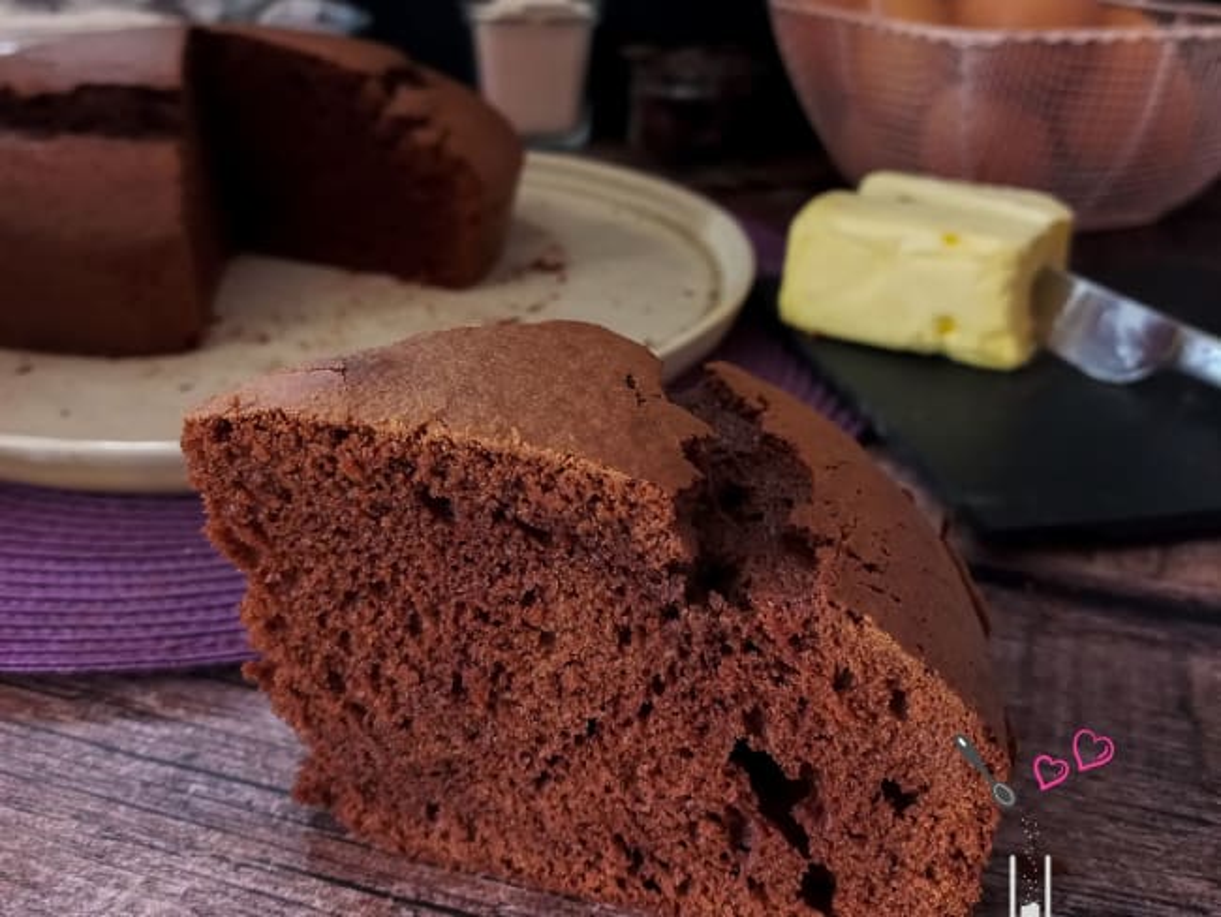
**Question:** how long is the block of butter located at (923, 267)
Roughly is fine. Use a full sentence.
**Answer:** In the real world, the longest dimension of the block of butter located at (923, 267) is about 80 mm.

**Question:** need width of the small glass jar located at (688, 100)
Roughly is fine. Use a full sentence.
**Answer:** The small glass jar located at (688, 100) has a width of 56 mm.

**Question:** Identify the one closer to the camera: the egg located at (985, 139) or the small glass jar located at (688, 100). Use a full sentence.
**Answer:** Looking at the egg located at (985, 139) and the small glass jar located at (688, 100), the camera sits closer to the egg.

